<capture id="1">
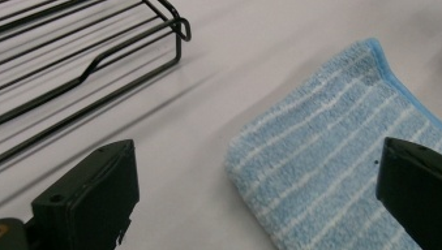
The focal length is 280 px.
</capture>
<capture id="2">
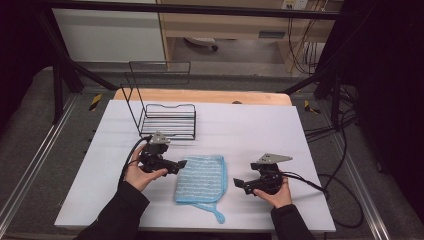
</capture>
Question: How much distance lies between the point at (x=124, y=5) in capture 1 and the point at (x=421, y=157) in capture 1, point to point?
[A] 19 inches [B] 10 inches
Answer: B

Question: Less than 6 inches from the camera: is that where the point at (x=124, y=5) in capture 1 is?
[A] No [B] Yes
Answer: A

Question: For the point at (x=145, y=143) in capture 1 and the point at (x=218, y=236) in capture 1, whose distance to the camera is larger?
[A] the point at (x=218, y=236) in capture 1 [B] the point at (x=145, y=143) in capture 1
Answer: B

